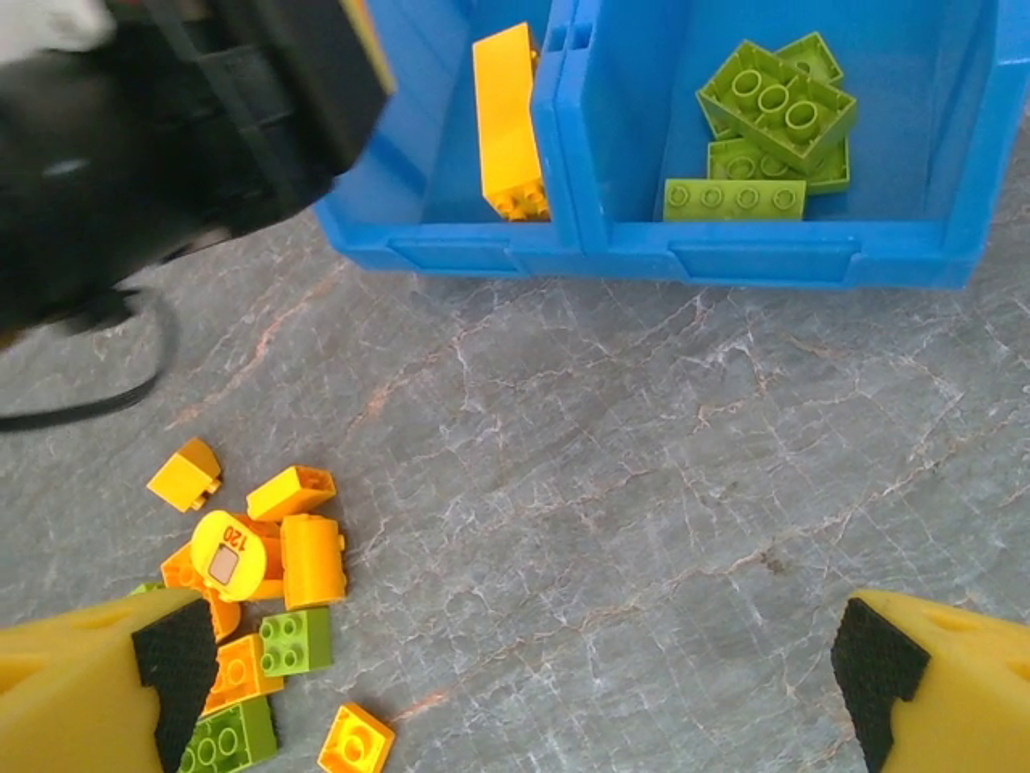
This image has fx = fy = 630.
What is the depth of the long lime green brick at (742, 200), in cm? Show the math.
True size ≈ 6.1 cm
Opposite edges: (665, 200), (803, 200)
Size in pixels = 803 − 665 = 138 px
Depth = focal length × true size / size in pixels = 630 × 6.1 / 138 = 27.8 cm
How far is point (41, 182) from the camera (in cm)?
13.5
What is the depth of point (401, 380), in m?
0.380
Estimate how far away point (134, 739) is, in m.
0.076
